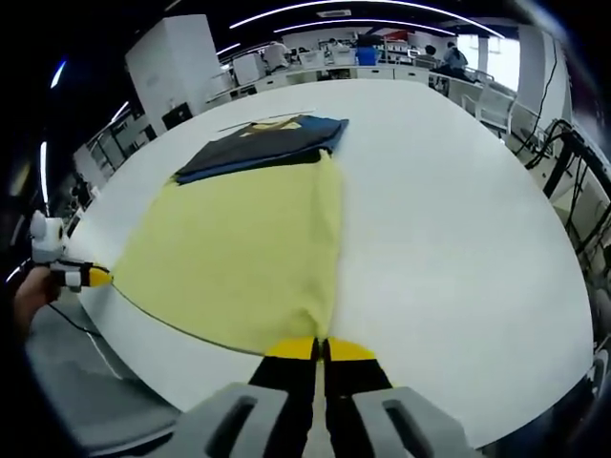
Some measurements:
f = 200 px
- the surface at (213, 310) depth: 5.6 in
- depth diff the surface at (205, 150) - the surface at (229, 340): 9.7 in
- the surface at (207, 306) depth: 5.7 in
- range to the surface at (375, 181): 8.2 in
- farther of the surface at (460, 174) and the surface at (434, 143): the surface at (434, 143)
- est. distance the surface at (213, 310) to the surface at (207, 306): 0.3 in
